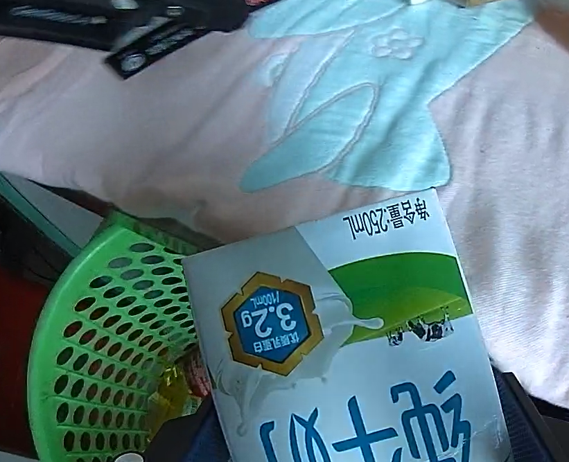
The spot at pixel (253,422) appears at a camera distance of 8.9 cm.
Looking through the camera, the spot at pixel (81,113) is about 29.4 cm away.
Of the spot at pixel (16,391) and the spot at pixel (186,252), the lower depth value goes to the spot at pixel (186,252).
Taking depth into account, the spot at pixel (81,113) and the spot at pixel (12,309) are 42.7 cm apart.
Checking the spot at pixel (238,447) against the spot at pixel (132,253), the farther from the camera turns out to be the spot at pixel (132,253).
